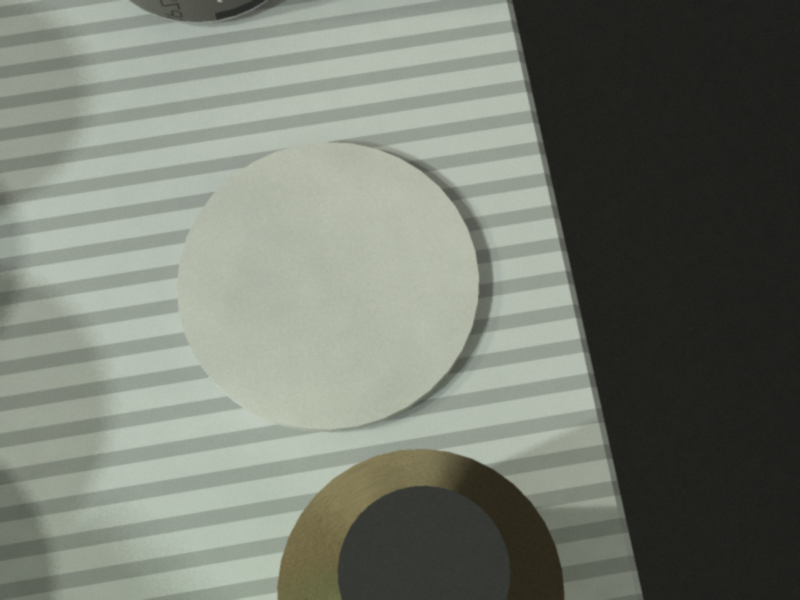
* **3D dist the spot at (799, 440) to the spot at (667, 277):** 18.6 centimeters
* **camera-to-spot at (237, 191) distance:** 38.0 centimeters
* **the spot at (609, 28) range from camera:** 127.6 centimeters
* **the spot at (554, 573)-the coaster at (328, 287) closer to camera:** the spot at (554, 573)
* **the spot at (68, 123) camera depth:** 39.1 centimeters
